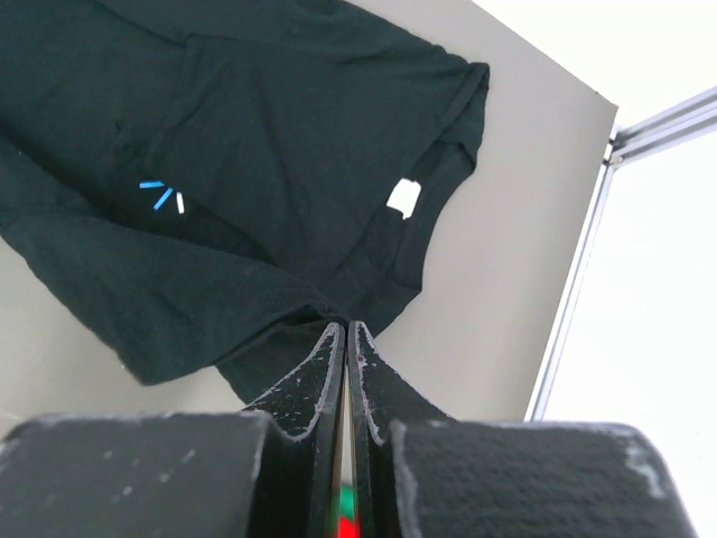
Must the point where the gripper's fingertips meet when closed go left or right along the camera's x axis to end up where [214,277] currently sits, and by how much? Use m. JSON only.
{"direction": "left", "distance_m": 0.083}

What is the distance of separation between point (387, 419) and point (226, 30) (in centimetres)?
38.5

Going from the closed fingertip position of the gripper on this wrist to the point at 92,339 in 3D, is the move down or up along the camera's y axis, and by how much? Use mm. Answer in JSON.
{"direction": "down", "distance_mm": 28}

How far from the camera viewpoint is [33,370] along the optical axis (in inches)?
11.81

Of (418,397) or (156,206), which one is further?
(156,206)

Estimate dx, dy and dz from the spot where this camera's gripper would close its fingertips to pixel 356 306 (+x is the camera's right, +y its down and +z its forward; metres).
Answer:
(0.002, 0.009, 0.226)

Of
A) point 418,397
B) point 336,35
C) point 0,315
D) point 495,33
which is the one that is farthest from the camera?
point 495,33

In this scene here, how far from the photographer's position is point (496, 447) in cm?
3.2

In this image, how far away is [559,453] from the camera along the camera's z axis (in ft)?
0.10

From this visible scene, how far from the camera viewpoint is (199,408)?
1.086 feet

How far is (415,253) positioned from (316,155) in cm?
12.2

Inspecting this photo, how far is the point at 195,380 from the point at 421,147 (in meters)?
0.28

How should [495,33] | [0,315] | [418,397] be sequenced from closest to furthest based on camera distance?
1. [418,397]
2. [0,315]
3. [495,33]

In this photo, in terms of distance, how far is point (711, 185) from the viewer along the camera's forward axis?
424 millimetres

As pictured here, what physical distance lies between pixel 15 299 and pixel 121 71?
18.6cm

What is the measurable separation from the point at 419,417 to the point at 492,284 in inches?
14.69

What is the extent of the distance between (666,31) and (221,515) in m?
0.55

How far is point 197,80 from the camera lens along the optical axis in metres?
0.35

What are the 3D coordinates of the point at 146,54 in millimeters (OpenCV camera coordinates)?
(-167, -172, 342)

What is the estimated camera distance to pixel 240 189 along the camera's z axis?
0.35 meters

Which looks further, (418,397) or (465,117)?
(465,117)

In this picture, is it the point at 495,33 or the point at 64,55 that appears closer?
the point at 64,55

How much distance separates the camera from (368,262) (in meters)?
0.38

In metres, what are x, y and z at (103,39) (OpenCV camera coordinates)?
(-0.196, -0.179, 0.334)

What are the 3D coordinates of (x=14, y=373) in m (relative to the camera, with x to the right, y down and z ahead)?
(-0.235, 0.069, 0.296)

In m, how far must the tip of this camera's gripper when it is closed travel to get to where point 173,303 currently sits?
0.16

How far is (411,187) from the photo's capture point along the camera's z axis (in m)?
0.40
